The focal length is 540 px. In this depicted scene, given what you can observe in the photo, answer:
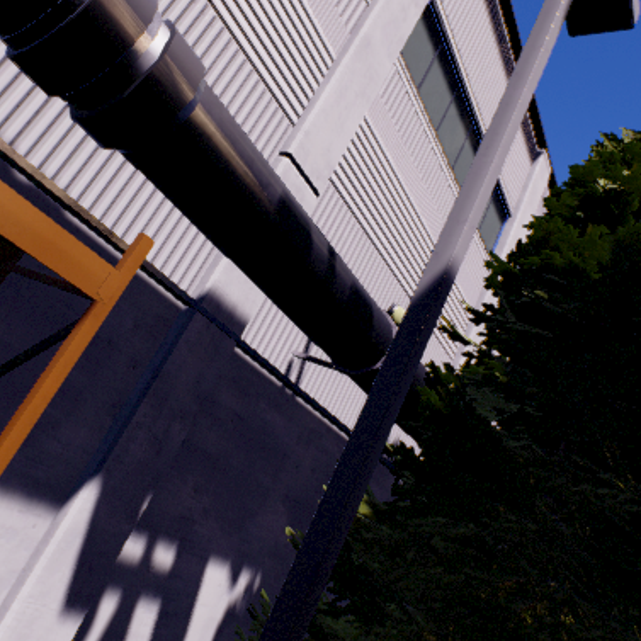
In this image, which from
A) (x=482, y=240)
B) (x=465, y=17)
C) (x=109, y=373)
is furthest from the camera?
(x=482, y=240)

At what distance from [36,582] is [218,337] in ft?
10.7

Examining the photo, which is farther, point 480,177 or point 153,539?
point 153,539

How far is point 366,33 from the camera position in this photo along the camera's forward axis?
26.8 ft

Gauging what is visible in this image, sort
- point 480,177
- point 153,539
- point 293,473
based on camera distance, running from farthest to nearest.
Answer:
point 293,473, point 153,539, point 480,177

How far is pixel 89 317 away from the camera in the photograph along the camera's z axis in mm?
3761

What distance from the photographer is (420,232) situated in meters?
11.2

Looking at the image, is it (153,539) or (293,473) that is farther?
(293,473)

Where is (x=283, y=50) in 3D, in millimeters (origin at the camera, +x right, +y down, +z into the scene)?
(-524, -3770, 7171)

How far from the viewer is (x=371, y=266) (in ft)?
32.9

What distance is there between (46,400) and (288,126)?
5.33 m

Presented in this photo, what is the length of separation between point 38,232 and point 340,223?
619 centimetres

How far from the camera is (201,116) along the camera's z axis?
14.7 feet

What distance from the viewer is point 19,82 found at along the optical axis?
4.70 meters

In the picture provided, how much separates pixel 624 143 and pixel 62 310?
9.97 metres

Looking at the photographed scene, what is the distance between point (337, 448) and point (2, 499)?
19.6ft

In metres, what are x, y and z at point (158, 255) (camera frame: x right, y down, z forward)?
(-1.94, -0.79, 6.36)

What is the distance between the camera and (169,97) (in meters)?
4.16

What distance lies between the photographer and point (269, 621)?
11.4 feet

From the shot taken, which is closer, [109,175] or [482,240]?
[109,175]

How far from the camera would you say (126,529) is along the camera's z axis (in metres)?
6.65

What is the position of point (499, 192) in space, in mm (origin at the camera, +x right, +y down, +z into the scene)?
(4617, -3377, 14189)

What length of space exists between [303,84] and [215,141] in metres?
3.55
